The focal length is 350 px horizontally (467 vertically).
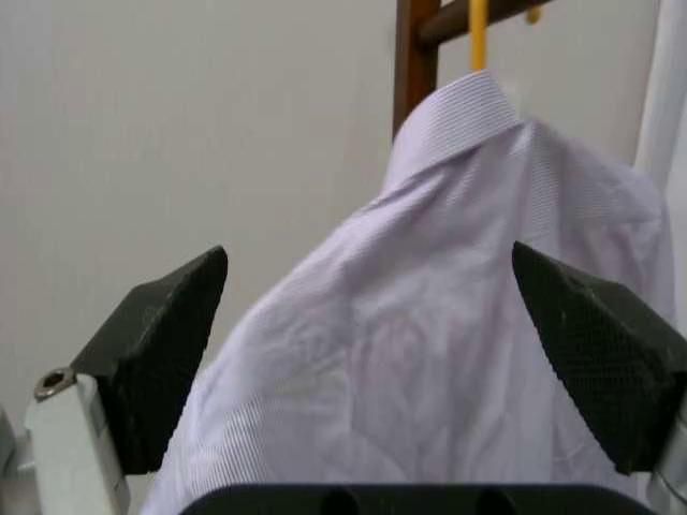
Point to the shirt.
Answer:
[429,343]

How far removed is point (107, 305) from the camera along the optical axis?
533 millimetres

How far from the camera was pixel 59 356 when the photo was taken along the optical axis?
54.3cm
